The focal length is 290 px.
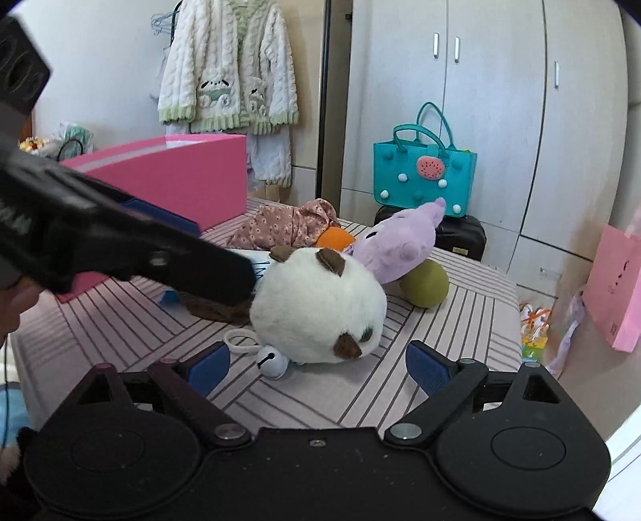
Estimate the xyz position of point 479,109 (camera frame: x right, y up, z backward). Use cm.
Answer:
(53.7, 55.9, -76.3)

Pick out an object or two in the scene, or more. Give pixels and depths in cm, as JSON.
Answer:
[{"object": "bell", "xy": [273, 361], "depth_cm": 16.7}, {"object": "round white-and-brown plush toy", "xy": [321, 305], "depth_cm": 15.0}, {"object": "striped tablecloth", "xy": [441, 333], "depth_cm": 21.8}, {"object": "pink box", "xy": [180, 176], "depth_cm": 29.3}]

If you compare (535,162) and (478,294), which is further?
(535,162)

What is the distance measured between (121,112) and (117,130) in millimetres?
93

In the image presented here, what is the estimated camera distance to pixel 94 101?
952 millimetres

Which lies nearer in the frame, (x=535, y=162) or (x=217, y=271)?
(x=217, y=271)

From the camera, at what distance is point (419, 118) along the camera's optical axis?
0.88m

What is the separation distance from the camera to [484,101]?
0.74 metres

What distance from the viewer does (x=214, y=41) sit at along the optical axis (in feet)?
2.54

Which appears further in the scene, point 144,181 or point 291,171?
point 291,171

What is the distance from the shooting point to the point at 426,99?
83.7 cm

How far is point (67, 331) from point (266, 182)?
1.22 metres

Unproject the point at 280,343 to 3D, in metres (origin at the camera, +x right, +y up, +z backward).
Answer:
(-0.021, -0.037, -0.166)

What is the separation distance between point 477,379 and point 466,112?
1024 mm

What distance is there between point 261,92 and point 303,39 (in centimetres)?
34.8

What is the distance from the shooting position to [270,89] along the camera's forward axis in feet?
3.38

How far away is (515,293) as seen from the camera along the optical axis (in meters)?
0.28

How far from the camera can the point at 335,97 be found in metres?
1.16
